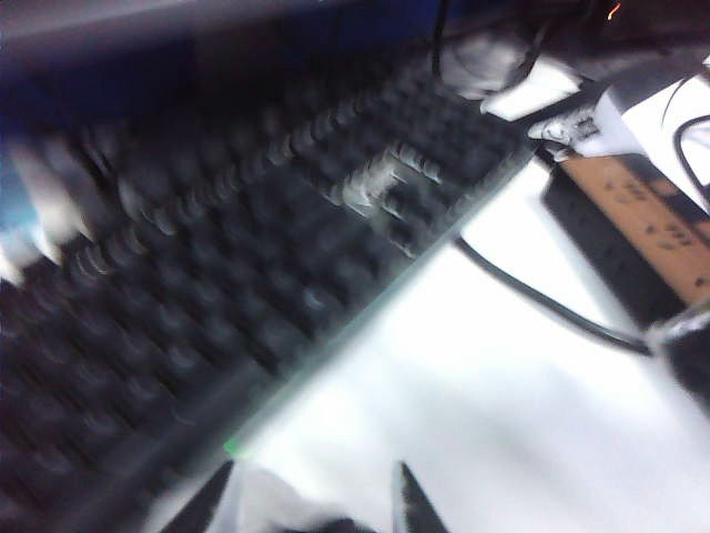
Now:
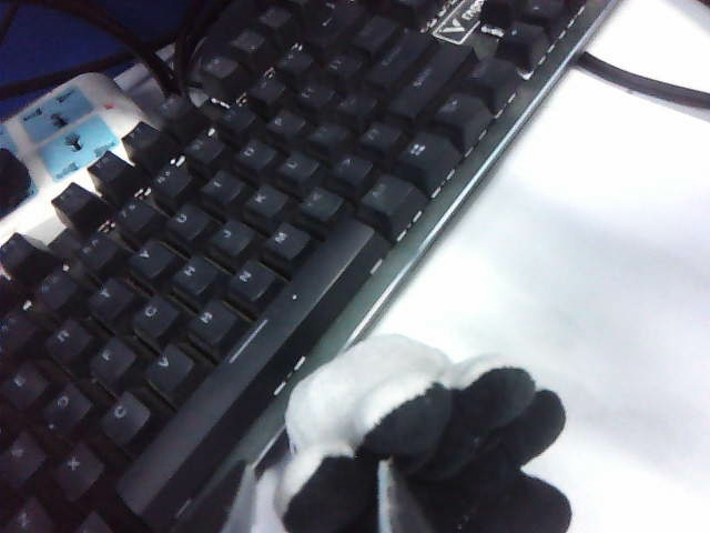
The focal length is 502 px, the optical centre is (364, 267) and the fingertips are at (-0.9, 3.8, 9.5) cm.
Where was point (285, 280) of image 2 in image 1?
[171, 394]
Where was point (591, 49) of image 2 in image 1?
[465, 235]
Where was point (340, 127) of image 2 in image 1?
[250, 265]
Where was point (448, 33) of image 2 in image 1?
[358, 205]
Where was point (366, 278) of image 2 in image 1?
[243, 400]
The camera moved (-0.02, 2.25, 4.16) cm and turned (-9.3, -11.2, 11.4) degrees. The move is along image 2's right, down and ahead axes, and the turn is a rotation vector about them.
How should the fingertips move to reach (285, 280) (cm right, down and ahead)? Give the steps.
Same point in image 1: (171, 394)
Lens distortion: small
With the camera's turn undone = (171, 394) rotated by (9.3, 11.2, -11.4) degrees = (299, 330)
Parallax in y = 330 - 280 = 50 px
Pixels from centre = 330 - 267 = 63 px
Depth = (focal length * move down - pixels from centre * move ahead) / parallax = (502 * 2.25 - 63 * 4.16) / 50 = (1129.5 - 262.08) / 50 = 867.42 / 50 = 17.3 cm
Right of the camera = (x - centre x) * depth / focal length = (285 - 364) * 17.3 / 502 = -2.7 cm
Down from the camera = (y - centre y) * depth / focal length = (280 - 267) * 17.3 / 502 = 0.4 cm
Offset = (right, down, depth) - fingertips = (-2.7, 0.4, 17.3) - (-0.9, 3.8, 9.5) = (-1.8, -3.4, 7.8) cm
Is that point where the fingertips would close? no
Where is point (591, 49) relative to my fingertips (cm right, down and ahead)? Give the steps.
Same point in image 1: (465, 235)
Lens distortion: small
With the camera's turn undone = (465, 235) rotated by (9.3, 11.2, -11.4) degrees = (559, 116)
Parallax in y = 116 - 49 = 67 px
Pixels from centre = 116 - 267 = -151 px
Depth = (focal length * move down - pixels from centre * move ahead) / parallax = (502 * 2.25 - (-151) * 4.16) / 67 = (1129.5 - (-628.16)) / 67 = 1757.66 / 67 = 26.2 cm
Right of the camera ~ 11.8 cm
Down from the camera ~ -11.3 cm
Offset = (right, down, depth) - fingertips = (11.8, -11.3, 26.2) - (-0.9, 3.8, 9.5) = (12.7, -15.1, 16.7) cm
Is that point where the fingertips would close? no
